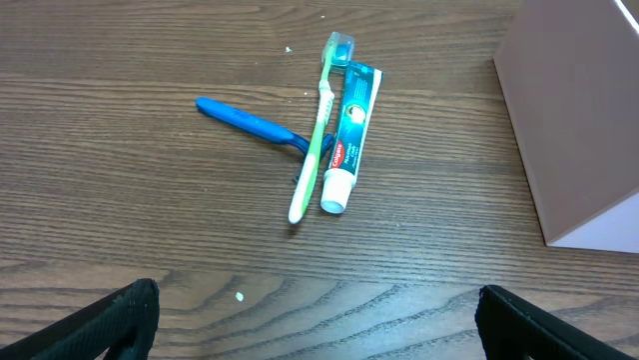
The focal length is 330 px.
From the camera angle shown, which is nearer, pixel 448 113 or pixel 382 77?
pixel 448 113

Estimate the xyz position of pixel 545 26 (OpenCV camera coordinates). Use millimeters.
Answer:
(152, -104, 216)

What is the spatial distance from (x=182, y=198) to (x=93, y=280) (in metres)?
0.068

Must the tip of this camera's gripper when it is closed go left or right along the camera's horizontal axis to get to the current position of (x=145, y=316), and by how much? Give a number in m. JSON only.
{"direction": "left", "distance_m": 0.047}

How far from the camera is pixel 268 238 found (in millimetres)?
204

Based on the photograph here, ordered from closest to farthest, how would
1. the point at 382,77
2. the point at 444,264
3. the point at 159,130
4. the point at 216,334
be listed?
1. the point at 216,334
2. the point at 444,264
3. the point at 159,130
4. the point at 382,77

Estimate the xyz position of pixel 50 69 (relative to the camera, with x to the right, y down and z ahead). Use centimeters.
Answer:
(-24.3, -10.0, 28.8)

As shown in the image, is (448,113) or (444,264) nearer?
(444,264)

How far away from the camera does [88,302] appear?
0.598 ft

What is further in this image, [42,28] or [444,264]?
[42,28]

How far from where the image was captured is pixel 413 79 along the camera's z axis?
282 mm

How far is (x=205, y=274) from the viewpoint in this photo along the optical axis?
0.628ft

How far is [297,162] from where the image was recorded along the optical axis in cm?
23.5

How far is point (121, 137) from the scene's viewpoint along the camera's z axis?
9.69 inches

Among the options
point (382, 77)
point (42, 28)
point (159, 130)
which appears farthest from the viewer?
point (42, 28)

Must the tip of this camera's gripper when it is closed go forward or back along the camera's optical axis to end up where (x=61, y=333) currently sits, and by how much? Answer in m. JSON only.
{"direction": "back", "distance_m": 0.033}

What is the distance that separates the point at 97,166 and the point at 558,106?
0.313 metres

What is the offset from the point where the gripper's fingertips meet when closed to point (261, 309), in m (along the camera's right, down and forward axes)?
(-0.033, 0.038, 0.086)

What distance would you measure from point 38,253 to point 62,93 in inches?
5.80

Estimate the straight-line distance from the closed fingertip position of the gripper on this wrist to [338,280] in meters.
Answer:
0.099

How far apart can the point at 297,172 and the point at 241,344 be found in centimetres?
11.3

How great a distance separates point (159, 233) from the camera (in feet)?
0.672

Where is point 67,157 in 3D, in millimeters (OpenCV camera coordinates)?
(-187, -17, 236)

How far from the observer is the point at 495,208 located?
0.216m

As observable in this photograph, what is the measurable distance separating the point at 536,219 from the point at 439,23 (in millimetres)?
220

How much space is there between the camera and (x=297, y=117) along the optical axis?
25.8 centimetres

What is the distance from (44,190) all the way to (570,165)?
0.337m
